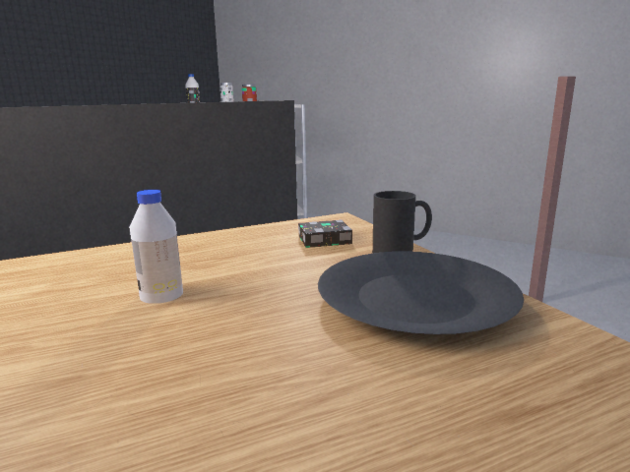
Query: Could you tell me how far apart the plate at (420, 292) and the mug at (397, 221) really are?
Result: About 15.4 cm
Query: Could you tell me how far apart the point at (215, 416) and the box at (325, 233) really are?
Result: About 47.2 cm
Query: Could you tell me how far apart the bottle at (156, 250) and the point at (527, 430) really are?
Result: About 46.7 cm
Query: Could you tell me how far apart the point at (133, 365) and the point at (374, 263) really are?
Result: About 38.0 cm
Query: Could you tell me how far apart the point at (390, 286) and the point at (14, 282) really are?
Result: About 57.0 cm
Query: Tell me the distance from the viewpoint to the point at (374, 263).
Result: About 71.6 cm
